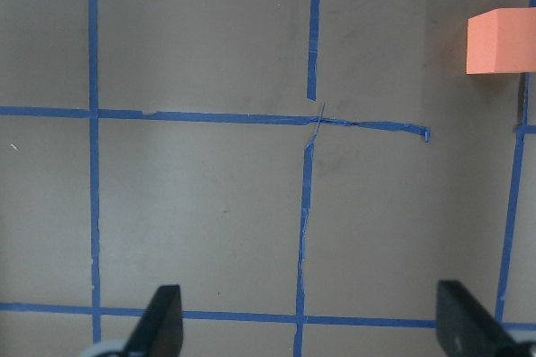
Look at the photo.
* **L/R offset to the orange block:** 211 millimetres right.
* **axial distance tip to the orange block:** 255 millimetres.
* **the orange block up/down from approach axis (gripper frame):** 129 millimetres up.
